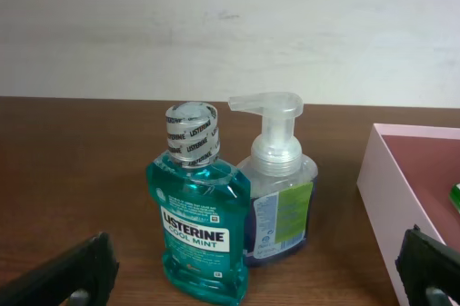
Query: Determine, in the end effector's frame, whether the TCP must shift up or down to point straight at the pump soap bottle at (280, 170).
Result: Down
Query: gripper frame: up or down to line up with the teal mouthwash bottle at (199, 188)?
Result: Down
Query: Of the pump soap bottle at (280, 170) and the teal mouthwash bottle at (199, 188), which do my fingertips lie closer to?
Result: teal mouthwash bottle
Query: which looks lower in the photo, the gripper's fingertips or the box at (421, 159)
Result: The gripper's fingertips
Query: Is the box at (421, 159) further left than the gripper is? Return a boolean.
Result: False
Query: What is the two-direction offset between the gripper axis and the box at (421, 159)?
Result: Right: 0.202 m and down: 0.108 m
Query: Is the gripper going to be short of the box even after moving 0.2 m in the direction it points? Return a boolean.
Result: True
